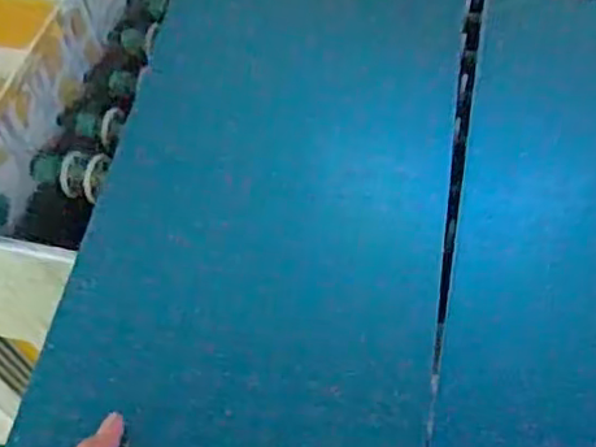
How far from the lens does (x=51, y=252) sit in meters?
0.632

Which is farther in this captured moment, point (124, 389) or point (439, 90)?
point (439, 90)

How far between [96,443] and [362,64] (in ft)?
1.491

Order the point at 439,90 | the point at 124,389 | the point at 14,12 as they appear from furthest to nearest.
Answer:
1. the point at 439,90
2. the point at 14,12
3. the point at 124,389

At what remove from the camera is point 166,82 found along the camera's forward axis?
0.713 metres

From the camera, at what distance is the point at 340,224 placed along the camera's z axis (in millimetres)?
679

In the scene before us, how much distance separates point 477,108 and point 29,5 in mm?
397

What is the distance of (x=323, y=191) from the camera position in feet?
2.273

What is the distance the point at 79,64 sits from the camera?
0.714 metres

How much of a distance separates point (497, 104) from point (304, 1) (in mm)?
230

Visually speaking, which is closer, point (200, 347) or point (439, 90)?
point (200, 347)

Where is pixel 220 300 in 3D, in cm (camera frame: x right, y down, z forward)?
(-6.6, 6.9, 64.2)

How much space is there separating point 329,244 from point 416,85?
19.3 centimetres

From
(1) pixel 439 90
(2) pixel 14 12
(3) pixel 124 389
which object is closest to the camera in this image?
(3) pixel 124 389

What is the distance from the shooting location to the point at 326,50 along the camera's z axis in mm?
760

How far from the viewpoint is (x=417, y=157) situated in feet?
2.302

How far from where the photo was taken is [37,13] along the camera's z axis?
2.170 feet

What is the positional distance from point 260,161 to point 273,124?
4.4 cm

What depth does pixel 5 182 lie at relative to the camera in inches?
25.36

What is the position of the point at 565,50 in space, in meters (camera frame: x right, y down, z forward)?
(0.269, -0.172, 0.724)

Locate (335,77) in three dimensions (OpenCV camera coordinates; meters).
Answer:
(0.041, -0.143, 0.748)

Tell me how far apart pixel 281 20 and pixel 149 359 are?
373 mm
